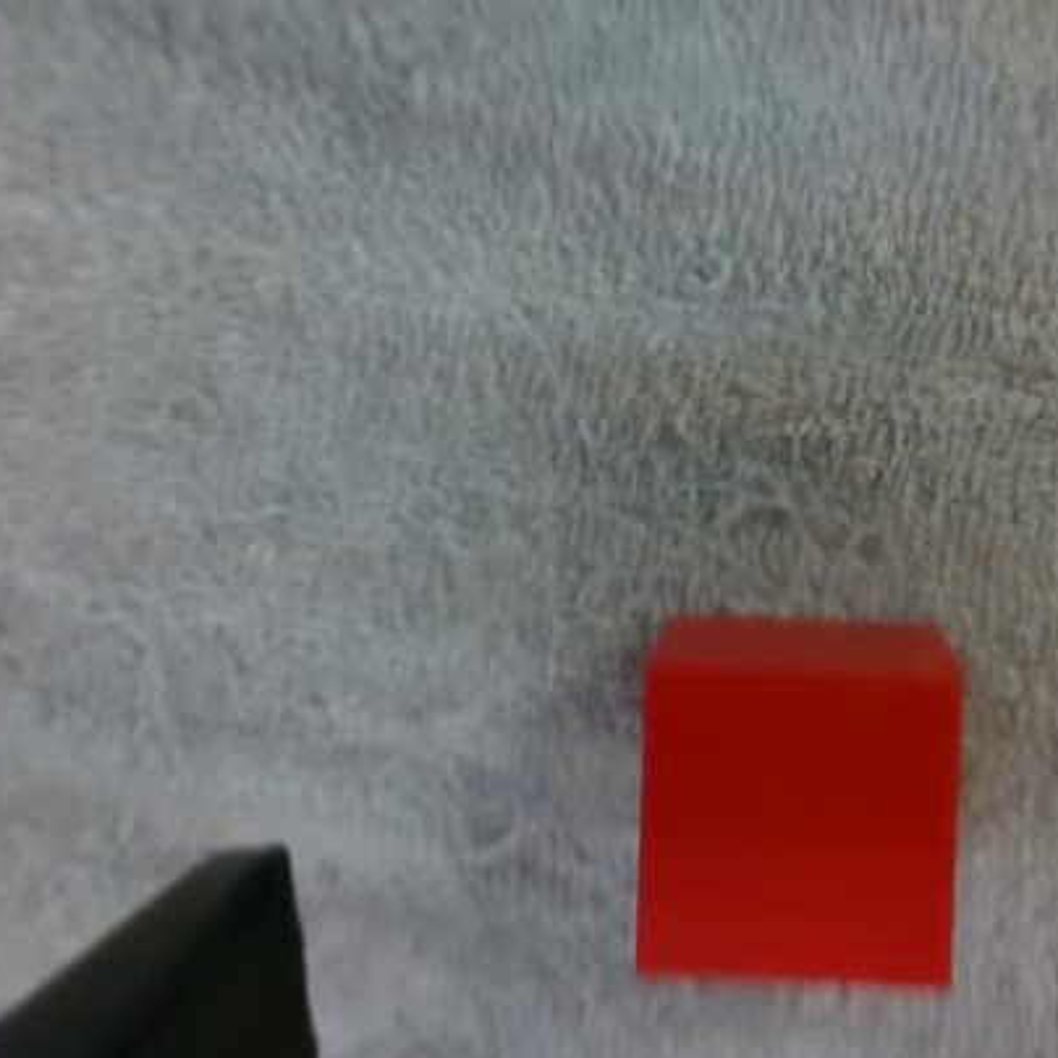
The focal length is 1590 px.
The depth of the red cube at pixel (800, 800) is 19.6 centimeters.
A gripper closing on the red cube at pixel (800, 800) needs an opening of about 3.9 centimeters.
